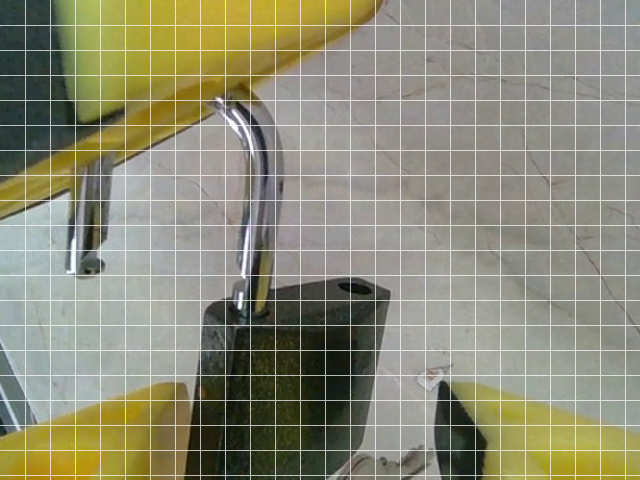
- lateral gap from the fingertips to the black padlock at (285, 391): 4 mm left
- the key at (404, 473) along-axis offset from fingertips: 9 mm
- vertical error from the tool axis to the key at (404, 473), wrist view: 27 mm down
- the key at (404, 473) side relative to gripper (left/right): right
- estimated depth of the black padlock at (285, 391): 82 mm
